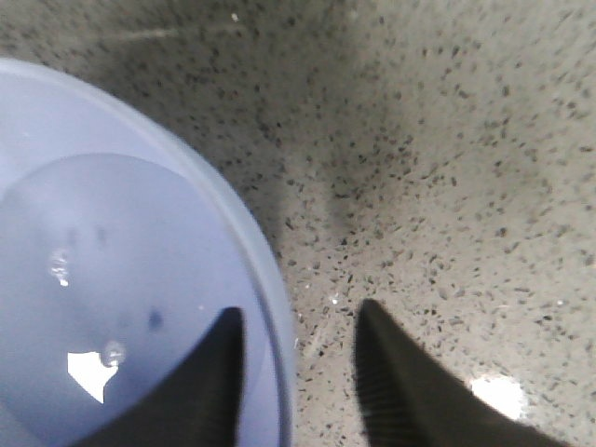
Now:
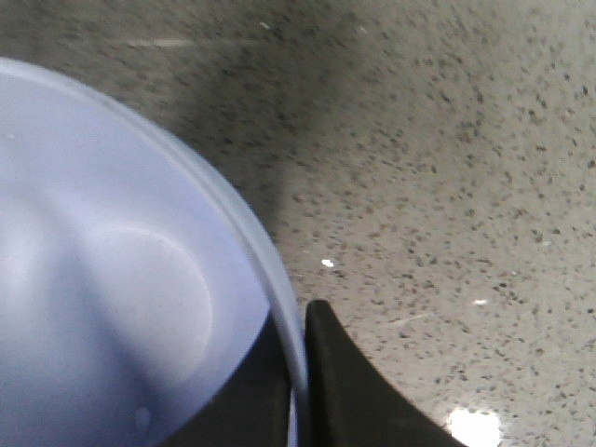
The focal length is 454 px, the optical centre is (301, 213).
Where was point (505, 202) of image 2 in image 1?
[544, 218]
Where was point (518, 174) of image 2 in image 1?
[559, 183]
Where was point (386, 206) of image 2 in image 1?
[399, 228]
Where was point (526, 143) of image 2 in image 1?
[568, 144]
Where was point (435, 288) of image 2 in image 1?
[464, 324]
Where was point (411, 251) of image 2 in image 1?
[432, 282]
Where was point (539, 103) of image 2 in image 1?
[581, 93]
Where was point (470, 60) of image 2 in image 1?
[491, 43]
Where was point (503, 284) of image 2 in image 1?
[547, 317]
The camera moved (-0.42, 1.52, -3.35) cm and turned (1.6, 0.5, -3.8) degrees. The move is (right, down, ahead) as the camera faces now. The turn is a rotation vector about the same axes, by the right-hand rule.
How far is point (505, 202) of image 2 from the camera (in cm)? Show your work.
Same point in image 1: (544, 218)
Lens distortion: small
Without the rotation = (544, 218) rotated by (-1.6, -0.5, 3.8) degrees = (538, 247)
Parallax in y = 247 - 202 = 45 px
Pixels from centre = 247 - 213 = 34 px
Depth = (focal length × move down - pixels from centre × move ahead) / parallax = (454 × 1.52 - 34 × (-3.35)) / 45 = (690.08 - (-113.9)) / 45 = 803.98 / 45 = 17.9 cm
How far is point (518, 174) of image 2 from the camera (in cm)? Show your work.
Same point in image 1: (559, 183)
Lens distortion: small
Without the rotation = (559, 183) rotated by (-1.6, -0.5, 3.8) degrees = (555, 213)
Parallax in y = 213 - 174 = 39 px
Pixels from centre = 213 - 213 = 0 px
Depth = (focal length × move down - pixels from centre × move ahead) / parallax = (454 × 1.52 - 0 × (-3.35)) / 39 = (690.08 - 0) / 39 = 690.08 / 39 = 17.7 cm
